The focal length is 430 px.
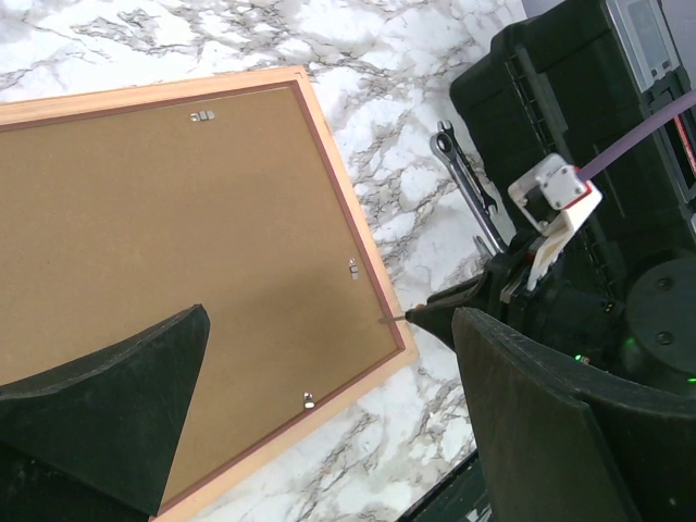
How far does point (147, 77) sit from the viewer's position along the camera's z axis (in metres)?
0.373

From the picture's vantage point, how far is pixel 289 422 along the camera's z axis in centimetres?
38.9

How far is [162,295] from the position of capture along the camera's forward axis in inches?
13.64

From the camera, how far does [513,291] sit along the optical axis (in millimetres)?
275

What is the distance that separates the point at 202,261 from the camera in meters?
0.368

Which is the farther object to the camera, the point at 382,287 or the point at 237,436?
the point at 382,287

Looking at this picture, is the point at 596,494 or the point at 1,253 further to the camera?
the point at 1,253

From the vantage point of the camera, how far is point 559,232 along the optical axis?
10.34 inches

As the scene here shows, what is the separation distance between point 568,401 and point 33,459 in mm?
89

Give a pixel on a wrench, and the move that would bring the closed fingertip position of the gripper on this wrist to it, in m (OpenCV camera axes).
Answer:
[468,184], offset (0.166, -0.130, 0.429)

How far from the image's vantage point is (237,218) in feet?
1.282

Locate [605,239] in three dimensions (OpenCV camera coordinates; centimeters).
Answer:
(31.3, -3.3, 52.0)

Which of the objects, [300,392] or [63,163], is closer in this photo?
[63,163]

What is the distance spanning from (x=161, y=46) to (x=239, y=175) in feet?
0.444

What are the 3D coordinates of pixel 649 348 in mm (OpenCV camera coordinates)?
(141, 39, 199)

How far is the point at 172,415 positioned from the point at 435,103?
550 mm

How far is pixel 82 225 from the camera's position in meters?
0.323

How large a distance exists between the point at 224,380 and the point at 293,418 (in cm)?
7.5
